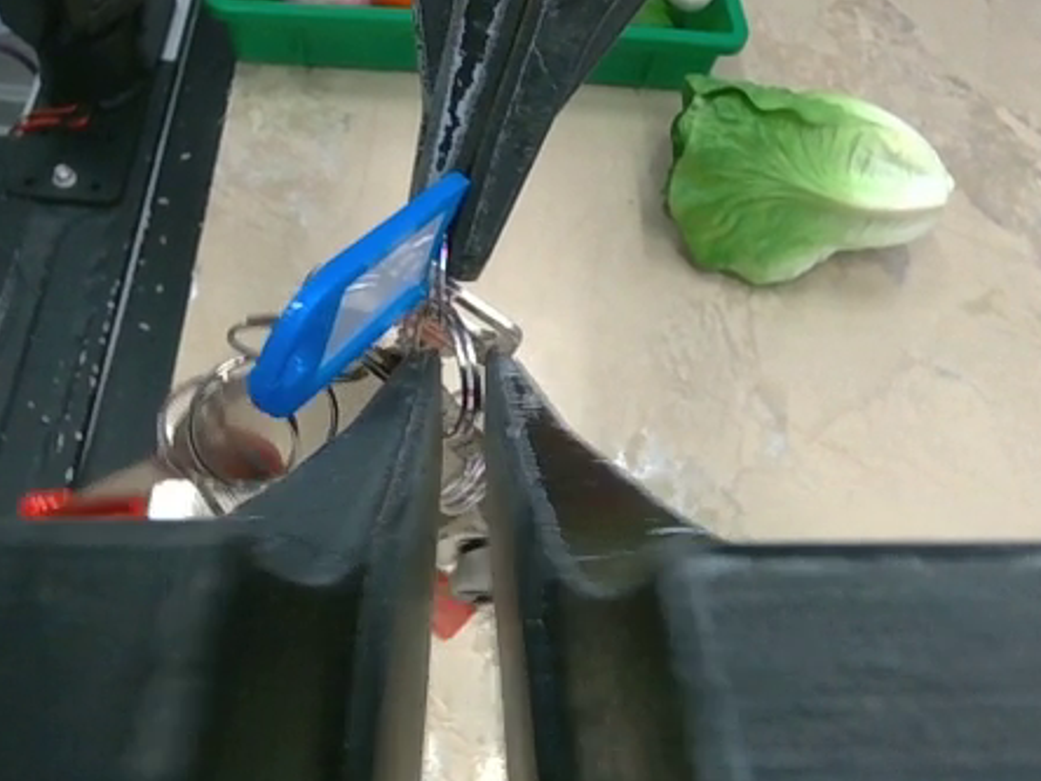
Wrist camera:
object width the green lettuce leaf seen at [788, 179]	113 mm
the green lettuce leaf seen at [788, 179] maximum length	166 mm
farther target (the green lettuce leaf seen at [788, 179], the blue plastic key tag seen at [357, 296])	the green lettuce leaf
